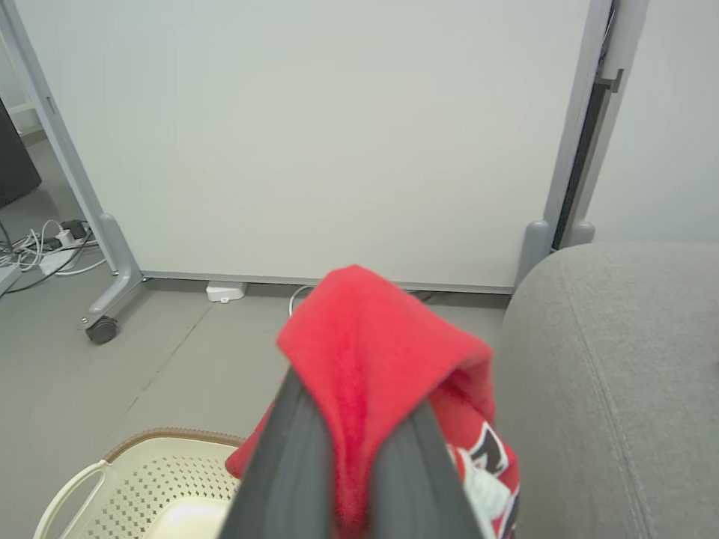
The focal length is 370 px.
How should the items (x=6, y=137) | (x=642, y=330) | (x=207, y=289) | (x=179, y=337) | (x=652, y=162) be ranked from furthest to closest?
(x=6, y=137)
(x=207, y=289)
(x=179, y=337)
(x=652, y=162)
(x=642, y=330)

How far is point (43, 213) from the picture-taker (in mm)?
1551

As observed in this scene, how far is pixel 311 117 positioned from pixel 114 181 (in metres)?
0.480

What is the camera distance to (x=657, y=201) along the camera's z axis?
0.625 meters

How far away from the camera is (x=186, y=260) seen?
881mm

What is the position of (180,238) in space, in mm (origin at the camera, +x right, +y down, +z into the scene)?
(-418, -72, 845)

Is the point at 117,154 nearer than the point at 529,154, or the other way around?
the point at 529,154

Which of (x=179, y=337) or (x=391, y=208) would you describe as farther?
(x=179, y=337)

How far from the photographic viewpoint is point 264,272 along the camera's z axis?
2.835 ft

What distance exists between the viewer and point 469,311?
2.777 ft

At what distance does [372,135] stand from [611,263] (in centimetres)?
42.3

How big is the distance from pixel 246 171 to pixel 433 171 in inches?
14.23

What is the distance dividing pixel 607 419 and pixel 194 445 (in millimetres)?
456

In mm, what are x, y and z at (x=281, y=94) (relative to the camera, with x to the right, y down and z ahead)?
(-136, -302, 626)

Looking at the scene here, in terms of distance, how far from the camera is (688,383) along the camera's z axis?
0.251 meters

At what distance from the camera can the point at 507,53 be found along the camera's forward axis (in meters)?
0.541

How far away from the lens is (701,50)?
48.9 centimetres

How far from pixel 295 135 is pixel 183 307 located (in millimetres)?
535

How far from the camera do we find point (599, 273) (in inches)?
14.88

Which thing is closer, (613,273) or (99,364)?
(613,273)

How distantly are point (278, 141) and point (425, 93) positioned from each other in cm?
27.6

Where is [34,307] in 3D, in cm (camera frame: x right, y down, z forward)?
(-88.9, 10.4, 96.1)

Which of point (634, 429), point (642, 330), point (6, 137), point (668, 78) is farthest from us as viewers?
point (6, 137)
